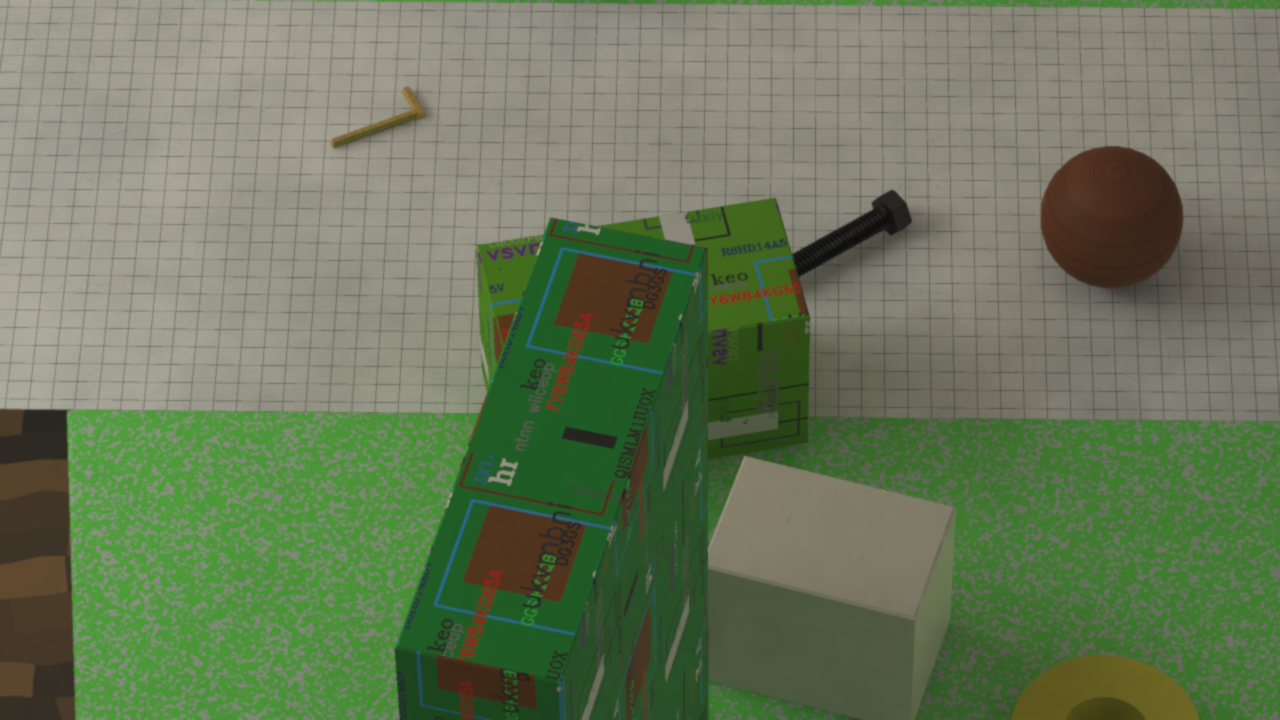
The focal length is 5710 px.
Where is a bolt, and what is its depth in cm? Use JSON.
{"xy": [855, 232], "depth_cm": 228.7}
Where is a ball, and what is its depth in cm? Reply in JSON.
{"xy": [1111, 217], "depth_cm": 224.0}
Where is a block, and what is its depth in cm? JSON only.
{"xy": [828, 591], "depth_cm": 209.8}
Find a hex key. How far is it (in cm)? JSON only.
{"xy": [386, 123], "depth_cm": 233.6}
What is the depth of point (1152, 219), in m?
2.244
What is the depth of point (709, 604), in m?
2.124
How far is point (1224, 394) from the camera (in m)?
2.247
